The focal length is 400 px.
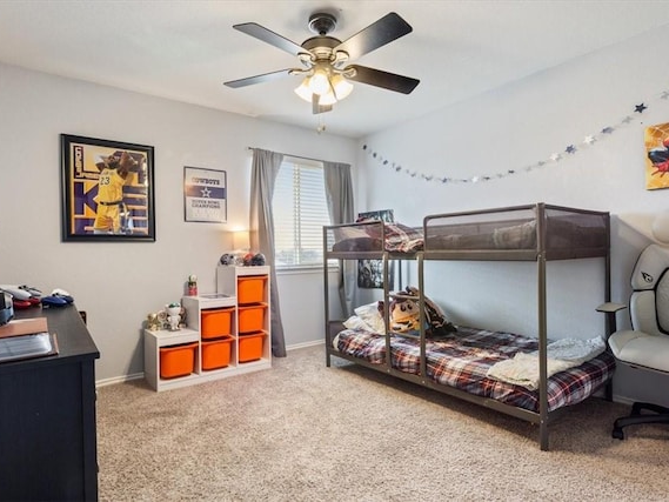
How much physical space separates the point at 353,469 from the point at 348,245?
2.01 meters

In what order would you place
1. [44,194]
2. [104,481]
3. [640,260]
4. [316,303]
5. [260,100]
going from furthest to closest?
[316,303] > [260,100] > [44,194] > [640,260] > [104,481]

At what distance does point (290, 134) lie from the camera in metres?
4.46

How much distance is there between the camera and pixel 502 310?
3516 millimetres

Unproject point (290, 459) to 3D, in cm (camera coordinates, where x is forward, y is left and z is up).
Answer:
(214, 23, -110)

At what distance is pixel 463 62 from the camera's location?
301cm

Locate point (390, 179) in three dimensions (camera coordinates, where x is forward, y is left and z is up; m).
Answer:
(4.60, -0.64, 0.82)

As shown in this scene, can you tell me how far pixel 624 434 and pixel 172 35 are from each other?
3643 millimetres

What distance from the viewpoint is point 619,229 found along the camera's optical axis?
2.79 metres

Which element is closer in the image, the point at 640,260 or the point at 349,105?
the point at 640,260

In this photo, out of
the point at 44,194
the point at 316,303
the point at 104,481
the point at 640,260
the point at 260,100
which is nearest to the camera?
the point at 104,481

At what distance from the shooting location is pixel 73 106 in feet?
10.6

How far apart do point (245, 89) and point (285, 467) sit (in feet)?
9.33

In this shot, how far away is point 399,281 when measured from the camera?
4.40 metres

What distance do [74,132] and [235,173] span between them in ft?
4.48

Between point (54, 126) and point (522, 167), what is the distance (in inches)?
147

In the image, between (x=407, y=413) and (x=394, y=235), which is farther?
(x=394, y=235)

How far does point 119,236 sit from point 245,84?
1762 millimetres

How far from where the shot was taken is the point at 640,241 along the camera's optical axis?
270cm

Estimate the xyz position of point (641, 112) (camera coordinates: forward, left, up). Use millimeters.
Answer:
(2682, -2057, 930)

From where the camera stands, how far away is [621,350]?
222 centimetres

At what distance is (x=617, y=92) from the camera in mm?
2783

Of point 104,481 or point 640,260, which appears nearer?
point 104,481
